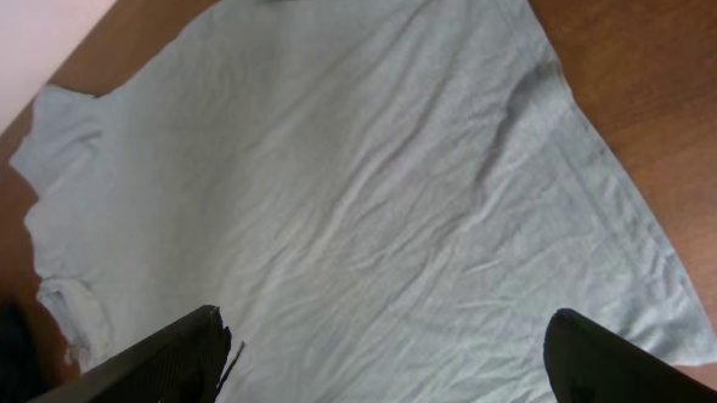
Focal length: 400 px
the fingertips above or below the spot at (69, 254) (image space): below
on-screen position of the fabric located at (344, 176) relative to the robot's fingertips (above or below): above
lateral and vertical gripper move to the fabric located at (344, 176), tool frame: 4 cm to the left, 7 cm down
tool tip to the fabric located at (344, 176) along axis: 26 cm
